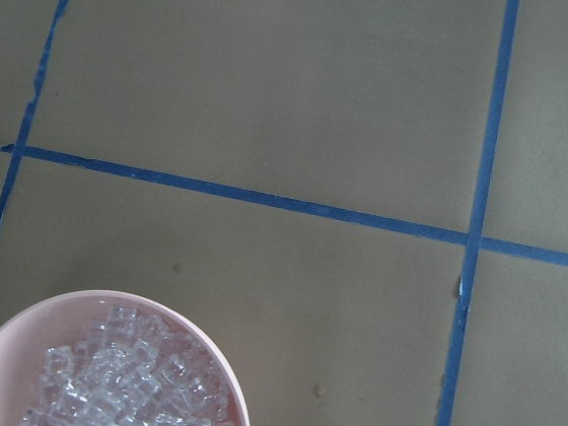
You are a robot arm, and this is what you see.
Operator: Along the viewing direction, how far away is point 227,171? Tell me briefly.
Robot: In this image, the depth of point 227,171 is roughly 40.6 cm.
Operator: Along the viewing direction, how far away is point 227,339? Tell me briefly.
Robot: In this image, the depth of point 227,339 is roughly 38.8 cm.
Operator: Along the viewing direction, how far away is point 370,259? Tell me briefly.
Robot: In this image, the depth of point 370,259 is roughly 38.6 cm.
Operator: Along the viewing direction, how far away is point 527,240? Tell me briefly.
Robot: In this image, the depth of point 527,240 is roughly 37.7 cm.
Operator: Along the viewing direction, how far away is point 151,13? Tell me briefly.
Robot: In this image, the depth of point 151,13 is roughly 43.2 cm.
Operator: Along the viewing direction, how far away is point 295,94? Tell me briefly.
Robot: In this image, the depth of point 295,94 is roughly 40.9 cm.
